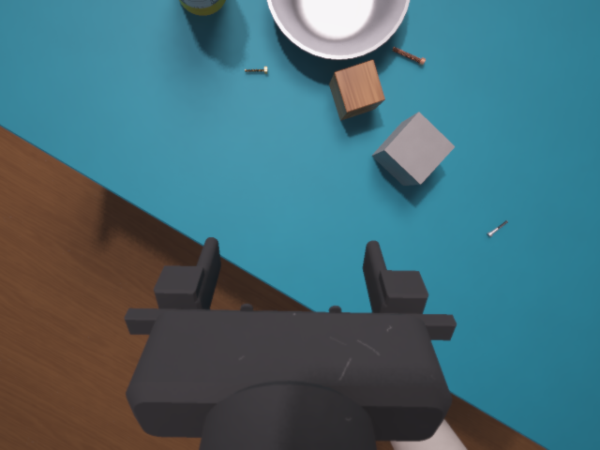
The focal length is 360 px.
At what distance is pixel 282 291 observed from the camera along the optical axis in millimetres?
404

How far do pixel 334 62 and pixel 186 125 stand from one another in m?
0.173

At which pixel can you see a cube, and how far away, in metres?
[412, 150], 0.351 metres

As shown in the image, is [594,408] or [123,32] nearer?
[123,32]

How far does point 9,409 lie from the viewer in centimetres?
128.8

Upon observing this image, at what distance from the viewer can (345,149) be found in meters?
0.396

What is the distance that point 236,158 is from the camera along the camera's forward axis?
39.0 centimetres

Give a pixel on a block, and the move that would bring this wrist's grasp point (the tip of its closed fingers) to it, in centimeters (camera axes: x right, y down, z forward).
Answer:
[356,90], offset (5.9, -14.5, 16.8)

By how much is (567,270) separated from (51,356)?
1.540 meters

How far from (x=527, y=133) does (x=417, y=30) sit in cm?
16.7

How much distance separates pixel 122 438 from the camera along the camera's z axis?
1321 millimetres

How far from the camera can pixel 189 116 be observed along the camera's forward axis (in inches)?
15.09

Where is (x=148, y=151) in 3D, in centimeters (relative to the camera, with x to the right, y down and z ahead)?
(-16.3, -7.9, 38.4)

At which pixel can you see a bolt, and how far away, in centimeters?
(259, 70), 38.0 centimeters

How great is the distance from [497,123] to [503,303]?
20.5 centimetres

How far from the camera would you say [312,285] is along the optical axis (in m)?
0.406

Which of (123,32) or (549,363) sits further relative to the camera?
(549,363)

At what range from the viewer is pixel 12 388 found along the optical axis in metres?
1.283

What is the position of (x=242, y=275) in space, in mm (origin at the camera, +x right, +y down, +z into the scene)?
(-210, 182, 1299)
